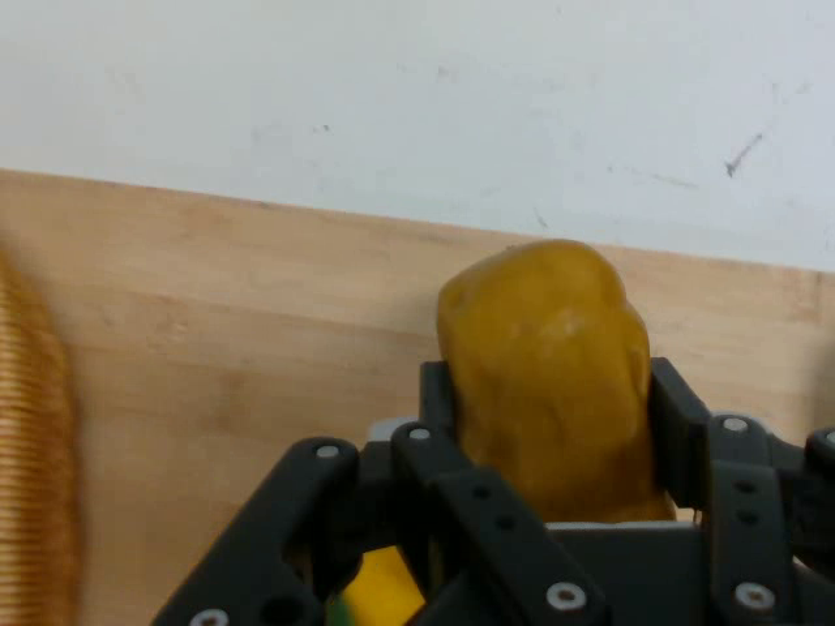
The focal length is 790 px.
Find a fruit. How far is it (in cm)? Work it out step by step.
Position in the image: (548, 365)
Opposite edges: (458, 403), (649, 374)
Size in the image = √((649 − 458)² + (403 − 374)²) = 193 px
Physical size ≈ 4.3 cm
Depth = focal length × physical size ÷ size in the image = 790 × 4.3 ÷ 193 = 17.6 cm
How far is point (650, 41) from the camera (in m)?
0.325
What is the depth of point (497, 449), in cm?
17.3
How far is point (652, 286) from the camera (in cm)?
30.5
